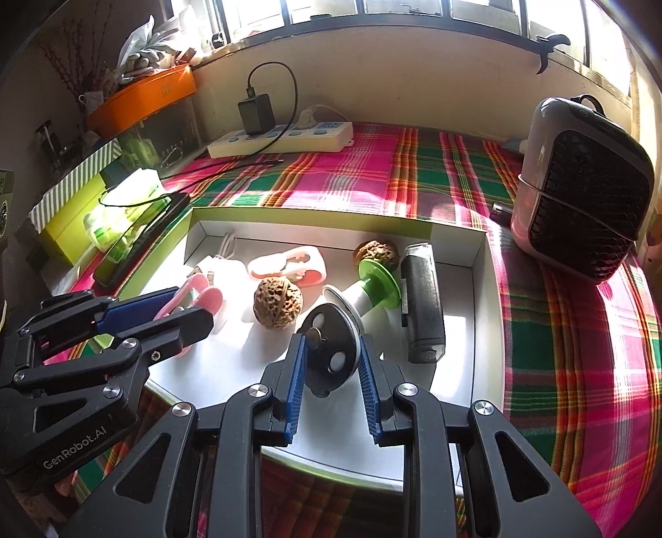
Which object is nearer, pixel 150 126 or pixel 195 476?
pixel 195 476

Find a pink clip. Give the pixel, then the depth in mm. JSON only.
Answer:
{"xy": [290, 265], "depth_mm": 159}

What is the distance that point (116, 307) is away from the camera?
0.10 metres

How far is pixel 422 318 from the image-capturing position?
11.7cm

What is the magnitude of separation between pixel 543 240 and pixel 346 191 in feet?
0.61

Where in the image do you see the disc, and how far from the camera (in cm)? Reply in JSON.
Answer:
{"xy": [331, 356], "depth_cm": 11.2}

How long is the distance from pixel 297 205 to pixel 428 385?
0.19 metres

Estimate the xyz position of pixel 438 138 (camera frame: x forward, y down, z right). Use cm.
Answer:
(33.5, -22.1, 17.4)

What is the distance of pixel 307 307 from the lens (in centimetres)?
16.1

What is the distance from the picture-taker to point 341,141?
32.1cm

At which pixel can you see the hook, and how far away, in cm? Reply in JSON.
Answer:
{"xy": [203, 296], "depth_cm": 12.1}

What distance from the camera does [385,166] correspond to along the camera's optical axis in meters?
0.28

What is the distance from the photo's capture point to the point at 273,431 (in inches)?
2.56

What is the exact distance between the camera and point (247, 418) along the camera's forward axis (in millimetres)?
65

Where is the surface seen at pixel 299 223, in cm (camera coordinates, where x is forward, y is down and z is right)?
(18.2, -4.0, -2.1)

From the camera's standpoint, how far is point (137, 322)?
0.361ft

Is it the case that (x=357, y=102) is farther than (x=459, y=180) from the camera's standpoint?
Yes

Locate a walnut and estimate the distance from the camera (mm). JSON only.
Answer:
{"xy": [277, 302], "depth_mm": 139}

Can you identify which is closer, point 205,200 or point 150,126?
point 205,200

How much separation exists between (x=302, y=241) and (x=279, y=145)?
0.752ft

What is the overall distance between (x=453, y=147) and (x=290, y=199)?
26.2 cm

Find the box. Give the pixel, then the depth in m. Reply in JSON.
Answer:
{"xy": [331, 213], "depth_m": 0.168}
